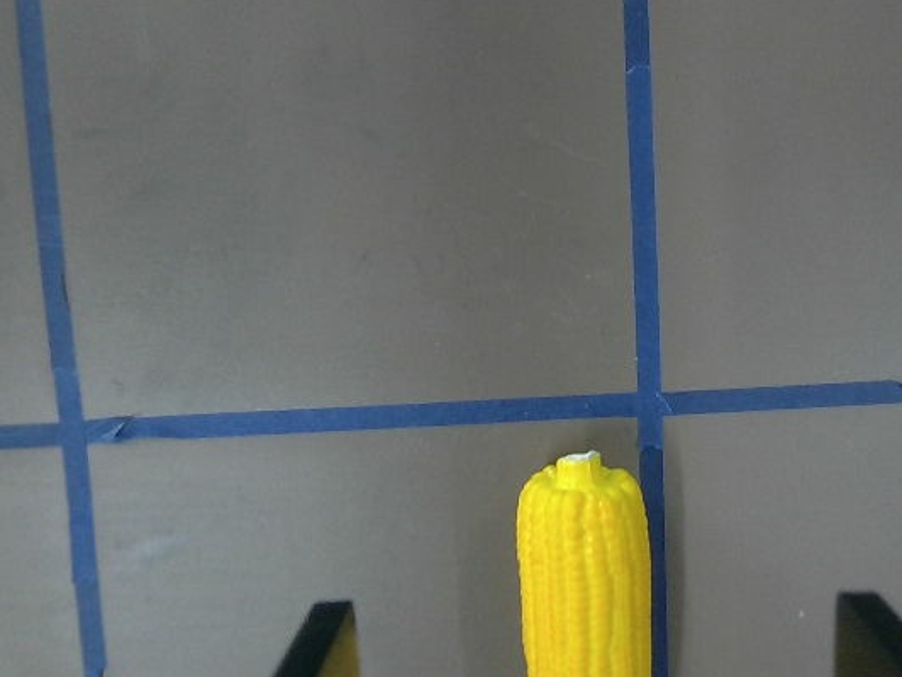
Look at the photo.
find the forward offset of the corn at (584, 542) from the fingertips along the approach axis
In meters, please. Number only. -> 0.12
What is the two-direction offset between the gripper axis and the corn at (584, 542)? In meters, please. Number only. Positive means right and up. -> [0.01, -0.03]
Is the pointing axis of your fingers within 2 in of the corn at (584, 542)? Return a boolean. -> true
